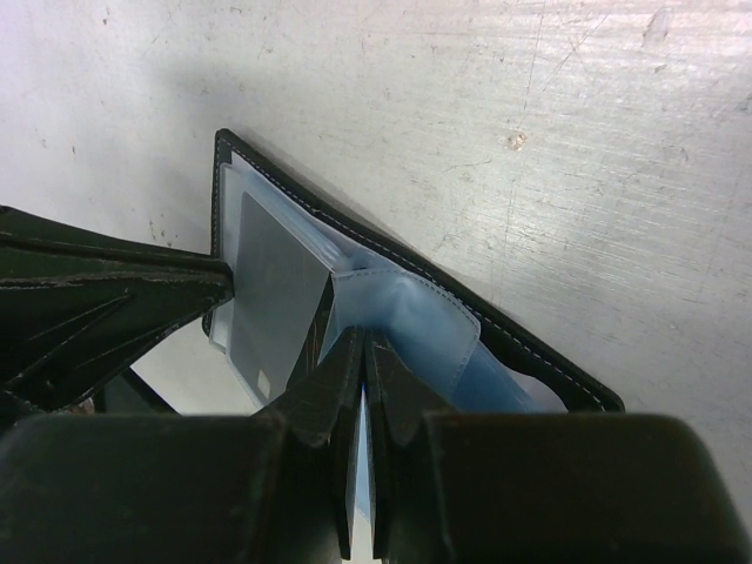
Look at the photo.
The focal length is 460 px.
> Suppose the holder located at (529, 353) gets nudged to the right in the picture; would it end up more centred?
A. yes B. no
B. no
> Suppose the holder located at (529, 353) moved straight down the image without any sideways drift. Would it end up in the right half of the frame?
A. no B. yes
B. yes
